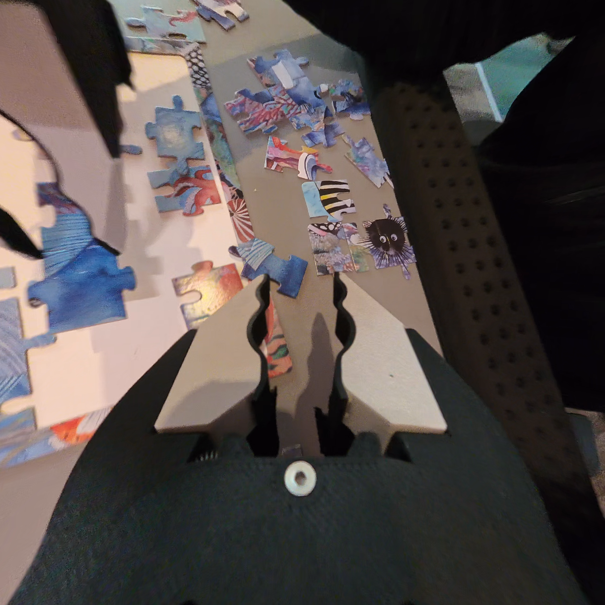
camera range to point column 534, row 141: 24.4 centimeters
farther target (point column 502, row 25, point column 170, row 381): point column 502, row 25
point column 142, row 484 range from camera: 5.2 centimeters
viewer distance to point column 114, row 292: 14.5 centimeters
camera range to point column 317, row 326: 20.5 centimeters
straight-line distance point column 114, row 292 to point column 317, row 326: 13.6 centimeters
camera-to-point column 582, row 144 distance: 21.0 centimeters
